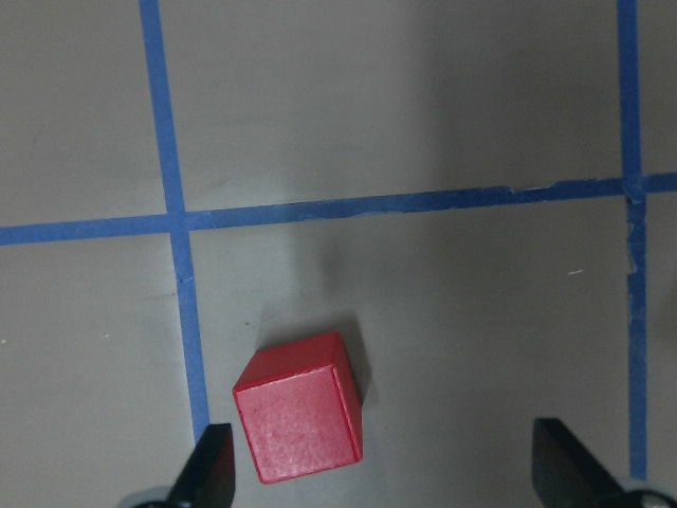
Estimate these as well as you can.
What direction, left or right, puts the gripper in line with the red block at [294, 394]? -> Left, judging by the image.
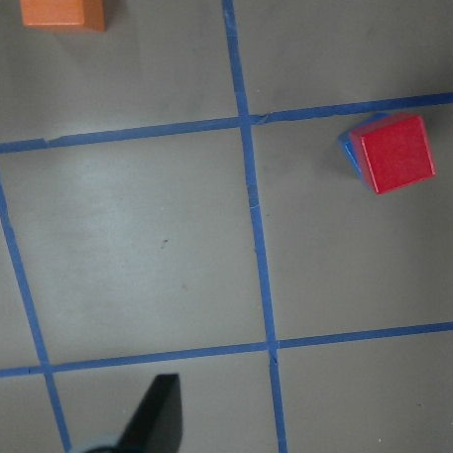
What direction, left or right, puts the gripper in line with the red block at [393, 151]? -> Right, judging by the image.
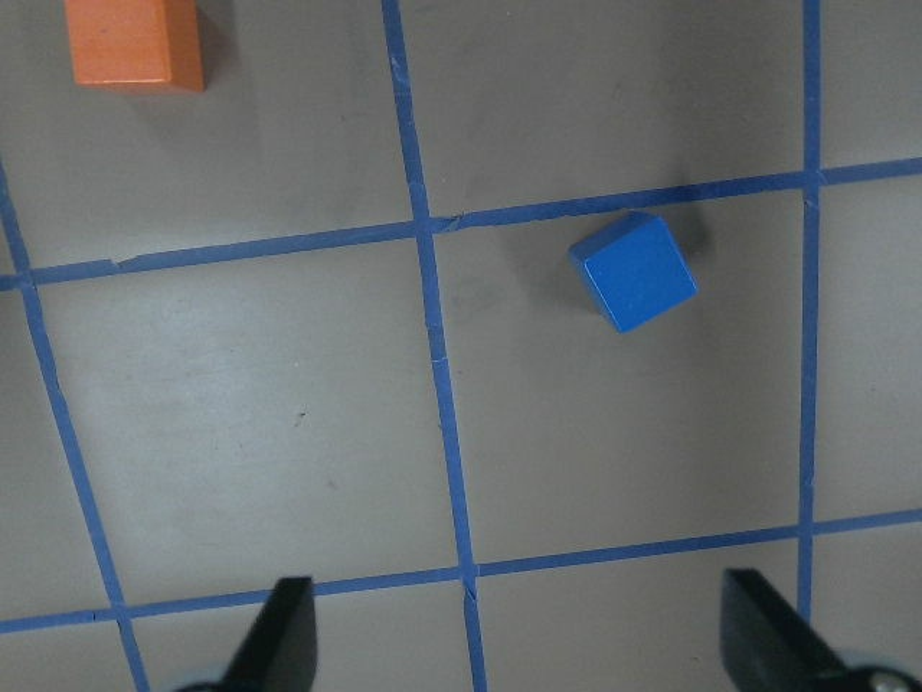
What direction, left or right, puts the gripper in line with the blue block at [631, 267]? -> Right, judging by the image.
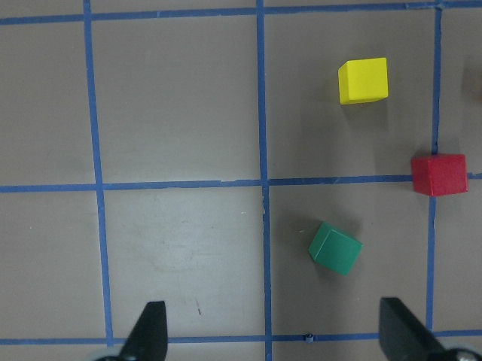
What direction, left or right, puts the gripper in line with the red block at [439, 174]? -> Right, judging by the image.
